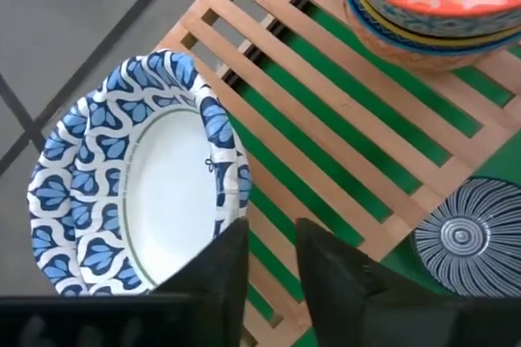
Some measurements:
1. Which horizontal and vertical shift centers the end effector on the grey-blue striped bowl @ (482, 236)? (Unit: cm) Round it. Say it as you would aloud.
Twenty-five centimetres right and twelve centimetres down.
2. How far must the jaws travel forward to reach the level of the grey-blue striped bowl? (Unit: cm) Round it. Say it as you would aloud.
Twenty centimetres.
